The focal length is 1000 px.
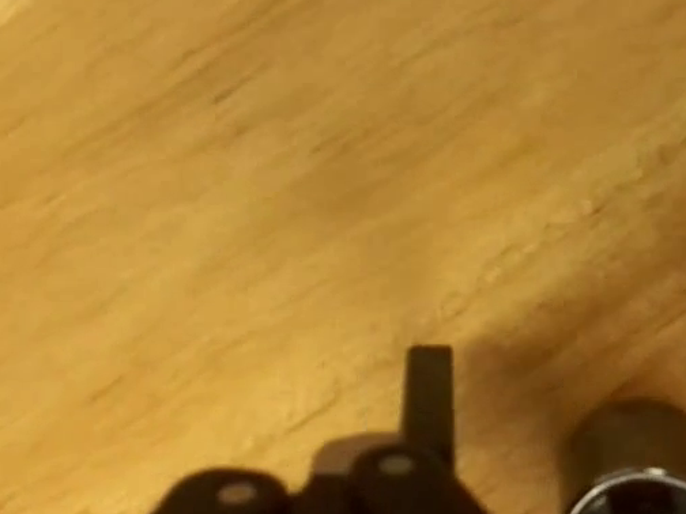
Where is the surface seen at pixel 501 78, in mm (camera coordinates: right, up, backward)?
(27, 31, -170)

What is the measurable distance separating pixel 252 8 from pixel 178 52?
1.6 centimetres

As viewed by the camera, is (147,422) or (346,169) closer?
(346,169)

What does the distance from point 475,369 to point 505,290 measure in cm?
1.6

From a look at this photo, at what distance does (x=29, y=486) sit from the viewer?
0.696ft

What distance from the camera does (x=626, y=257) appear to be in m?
0.17

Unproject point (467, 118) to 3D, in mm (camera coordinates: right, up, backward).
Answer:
(22, 24, -173)

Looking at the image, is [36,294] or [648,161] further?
[36,294]

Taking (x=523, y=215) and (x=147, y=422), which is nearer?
(x=523, y=215)

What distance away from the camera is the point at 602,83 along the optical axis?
6.53 inches

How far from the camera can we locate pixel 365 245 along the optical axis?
182 millimetres

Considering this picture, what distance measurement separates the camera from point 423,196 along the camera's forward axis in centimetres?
17.8

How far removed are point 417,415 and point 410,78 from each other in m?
0.06

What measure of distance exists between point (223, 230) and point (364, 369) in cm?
3.7

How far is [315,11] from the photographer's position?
17.5 centimetres

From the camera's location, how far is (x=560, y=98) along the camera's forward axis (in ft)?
0.55

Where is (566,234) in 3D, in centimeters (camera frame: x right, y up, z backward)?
(3.9, 0.4, -17.3)

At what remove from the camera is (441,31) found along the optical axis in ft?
0.56

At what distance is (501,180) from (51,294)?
90 millimetres

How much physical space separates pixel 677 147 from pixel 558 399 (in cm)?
5.0

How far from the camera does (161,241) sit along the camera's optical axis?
0.630ft
